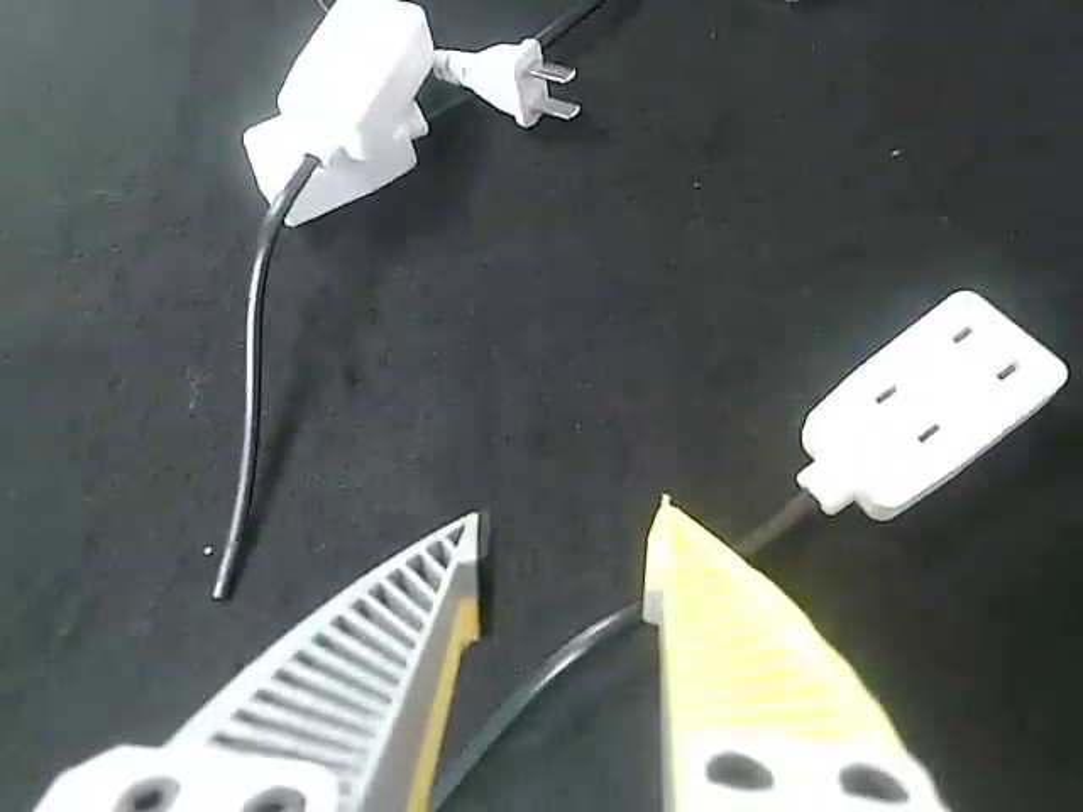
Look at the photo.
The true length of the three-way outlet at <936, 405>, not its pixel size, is 5.2 cm.
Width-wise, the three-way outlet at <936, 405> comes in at 2.8 cm.
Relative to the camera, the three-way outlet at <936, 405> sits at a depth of 15.2 cm.
